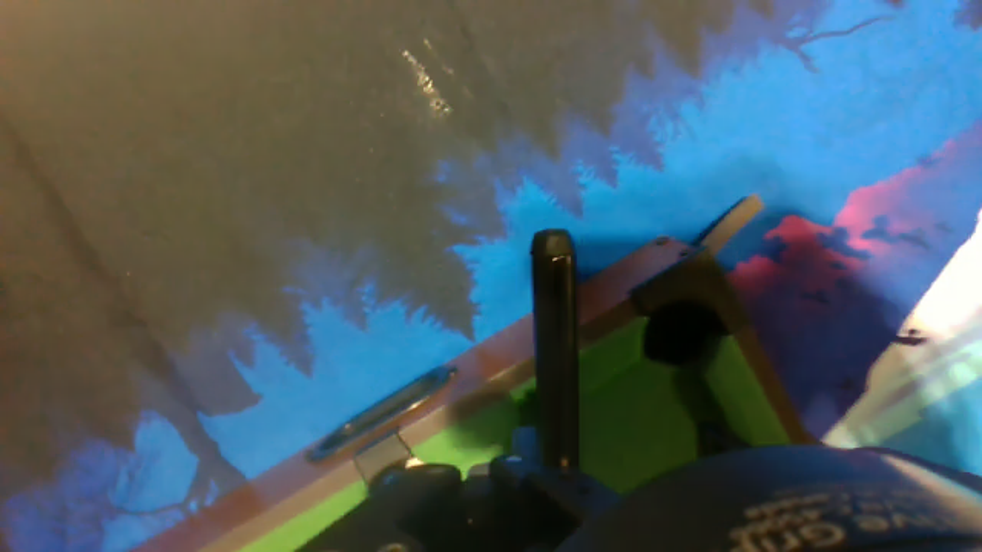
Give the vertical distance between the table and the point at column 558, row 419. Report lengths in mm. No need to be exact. The point at column 558, row 419 is 88mm above the table.
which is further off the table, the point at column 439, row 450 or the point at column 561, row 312 The one that's higher is the point at column 561, row 312.
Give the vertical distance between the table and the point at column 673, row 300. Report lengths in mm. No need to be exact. The point at column 673, row 300 is 73mm above the table.
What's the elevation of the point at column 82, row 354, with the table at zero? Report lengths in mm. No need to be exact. The point at column 82, row 354 is 0mm above the table.
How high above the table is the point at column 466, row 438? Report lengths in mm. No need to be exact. Relative to the table, the height of the point at column 466, row 438 is 68mm.
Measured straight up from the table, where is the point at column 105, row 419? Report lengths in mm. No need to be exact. The point at column 105, row 419 is 0mm above the table.
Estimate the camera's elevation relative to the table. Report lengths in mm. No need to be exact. The lens's height over the table is 366mm.
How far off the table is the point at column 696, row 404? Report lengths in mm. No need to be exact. Measured up from the table, the point at column 696, row 404 is at 59mm.
